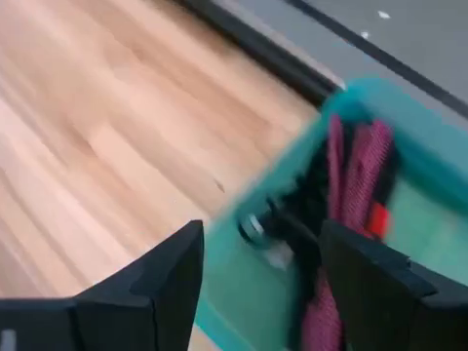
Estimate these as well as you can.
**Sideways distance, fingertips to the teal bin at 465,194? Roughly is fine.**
6 inches right or so.

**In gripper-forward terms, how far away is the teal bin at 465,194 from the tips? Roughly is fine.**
The teal bin at 465,194: 4 inches.

